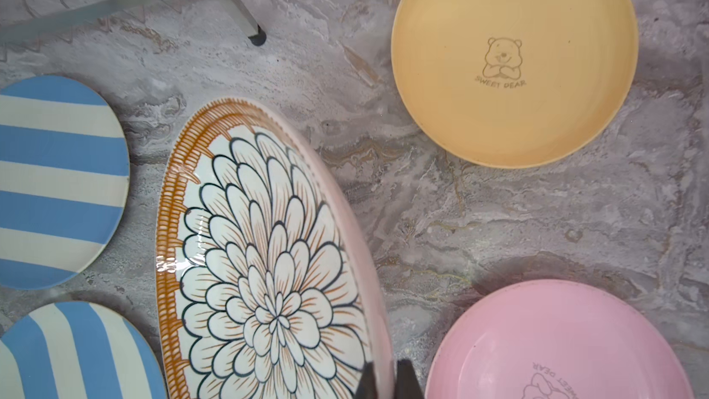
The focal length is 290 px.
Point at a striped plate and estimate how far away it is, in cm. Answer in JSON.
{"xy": [52, 165], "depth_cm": 29.8}
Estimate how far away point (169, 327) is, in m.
0.192
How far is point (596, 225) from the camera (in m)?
0.253
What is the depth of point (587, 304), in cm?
22.6
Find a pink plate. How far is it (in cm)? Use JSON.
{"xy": [560, 393], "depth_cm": 24.0}
